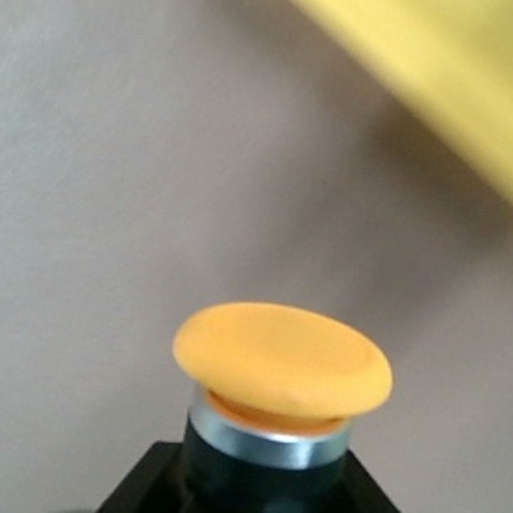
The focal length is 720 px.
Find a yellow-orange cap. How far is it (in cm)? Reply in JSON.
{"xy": [278, 365], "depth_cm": 12.1}
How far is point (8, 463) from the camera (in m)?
0.27
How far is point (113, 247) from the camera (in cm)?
24.9
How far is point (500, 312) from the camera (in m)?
0.27
